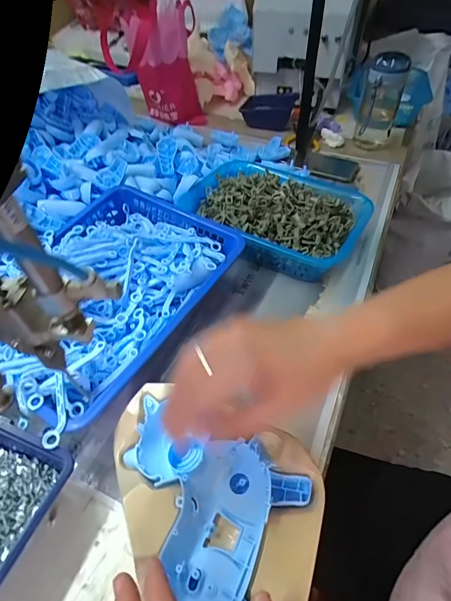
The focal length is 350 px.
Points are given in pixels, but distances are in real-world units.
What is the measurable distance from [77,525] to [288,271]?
362 millimetres

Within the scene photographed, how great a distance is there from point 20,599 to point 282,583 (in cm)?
20.0

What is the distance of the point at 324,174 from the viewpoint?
66.6cm

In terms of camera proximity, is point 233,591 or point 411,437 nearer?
point 233,591

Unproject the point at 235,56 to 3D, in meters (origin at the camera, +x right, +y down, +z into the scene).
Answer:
(0.028, -0.663, 0.954)

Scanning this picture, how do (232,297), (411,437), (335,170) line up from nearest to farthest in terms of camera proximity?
1. (232,297)
2. (335,170)
3. (411,437)

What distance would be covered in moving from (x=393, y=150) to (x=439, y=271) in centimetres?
60.9

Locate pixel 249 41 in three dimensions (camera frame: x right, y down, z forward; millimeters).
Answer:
(67, -717, 969)

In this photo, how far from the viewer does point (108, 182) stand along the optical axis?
523 mm

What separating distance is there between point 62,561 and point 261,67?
1125 millimetres

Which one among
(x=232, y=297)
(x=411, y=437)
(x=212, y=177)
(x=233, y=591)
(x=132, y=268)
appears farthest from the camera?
(x=411, y=437)

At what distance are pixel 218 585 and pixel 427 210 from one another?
1135 millimetres

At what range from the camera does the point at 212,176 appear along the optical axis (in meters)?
0.56

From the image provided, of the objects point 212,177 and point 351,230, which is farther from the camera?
point 212,177

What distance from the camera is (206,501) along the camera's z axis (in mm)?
281

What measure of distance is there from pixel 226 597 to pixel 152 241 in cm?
36.0

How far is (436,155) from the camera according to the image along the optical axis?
3.636ft

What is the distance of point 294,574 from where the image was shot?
0.824ft

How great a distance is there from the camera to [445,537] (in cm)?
32.0

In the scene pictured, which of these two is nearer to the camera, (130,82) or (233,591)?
(233,591)

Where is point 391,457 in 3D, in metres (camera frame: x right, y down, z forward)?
(0.493, 0.467, 1.036)

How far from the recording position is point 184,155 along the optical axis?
617 mm

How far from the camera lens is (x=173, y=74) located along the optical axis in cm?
80.0
